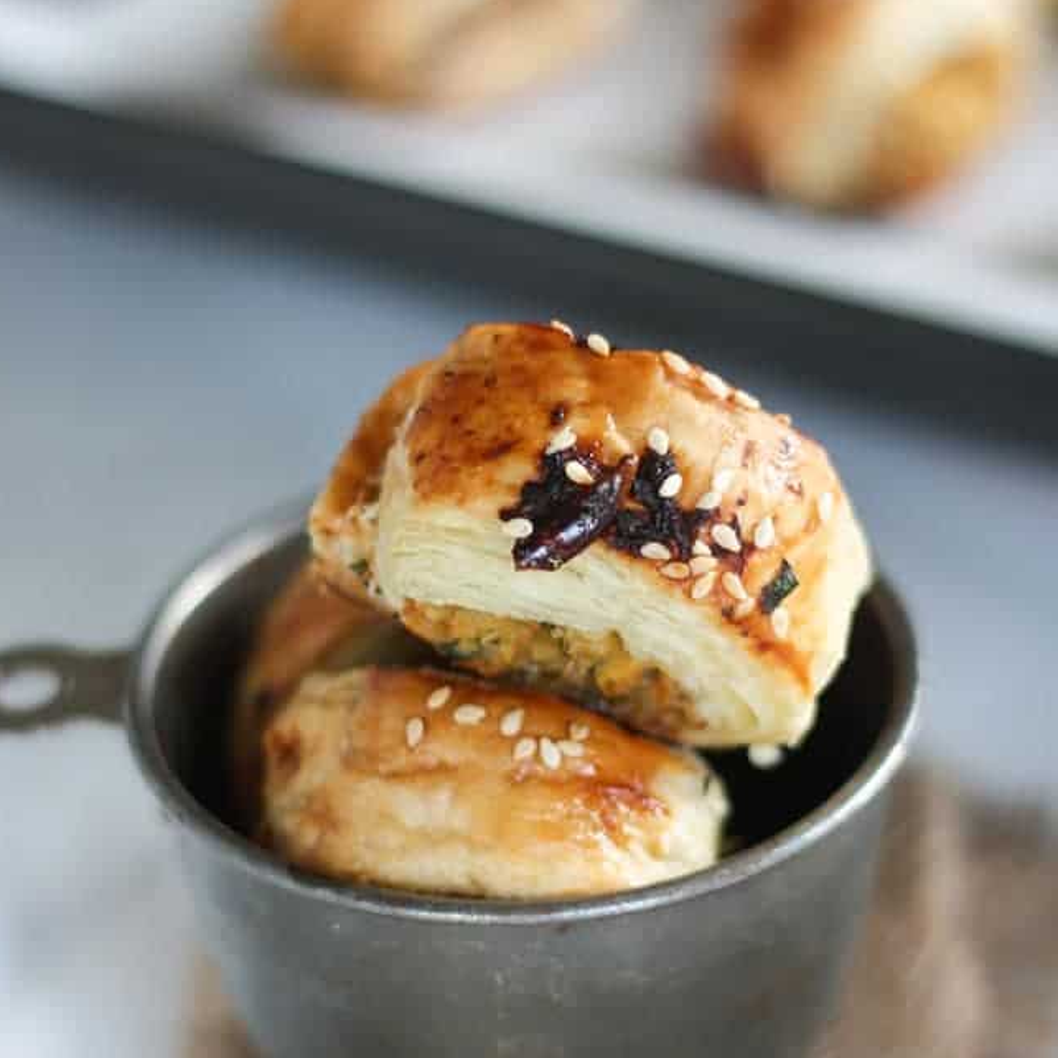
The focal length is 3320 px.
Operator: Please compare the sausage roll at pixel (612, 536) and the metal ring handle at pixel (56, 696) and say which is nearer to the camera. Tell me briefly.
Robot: Looks like the sausage roll.
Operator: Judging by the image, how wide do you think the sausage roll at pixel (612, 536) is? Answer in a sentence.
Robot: It measures about 36 mm.
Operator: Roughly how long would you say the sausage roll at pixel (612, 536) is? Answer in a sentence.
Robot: I'd put the sausage roll at pixel (612, 536) at 54 mm.
